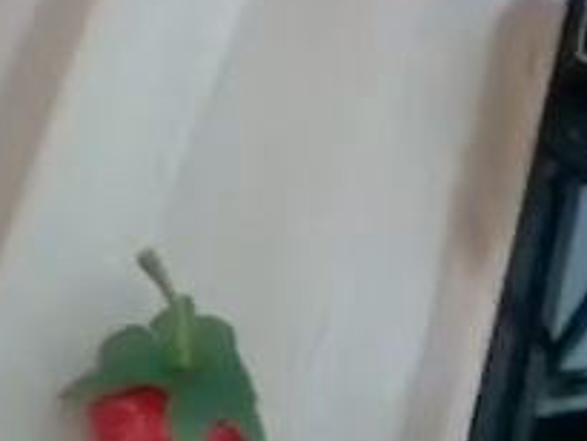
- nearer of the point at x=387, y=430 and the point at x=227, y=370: the point at x=227, y=370
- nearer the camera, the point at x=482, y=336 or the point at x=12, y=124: the point at x=12, y=124
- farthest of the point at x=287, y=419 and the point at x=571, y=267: the point at x=571, y=267
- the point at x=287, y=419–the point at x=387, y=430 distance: 3.0 cm
